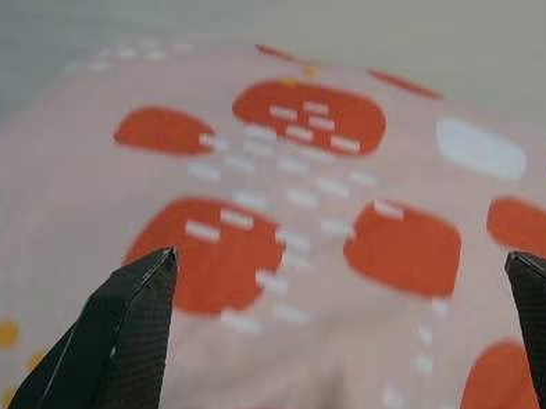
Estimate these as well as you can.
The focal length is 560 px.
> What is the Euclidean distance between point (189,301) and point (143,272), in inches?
Best guess: 6.3 in.
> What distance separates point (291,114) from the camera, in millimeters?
Roughly 336 mm.
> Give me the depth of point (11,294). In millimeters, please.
267 mm from the camera.
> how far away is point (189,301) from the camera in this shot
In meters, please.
It's roughly 0.253 m from the lens.
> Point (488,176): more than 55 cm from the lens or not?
No.
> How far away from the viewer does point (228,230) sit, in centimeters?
Maybe 27.6 cm.
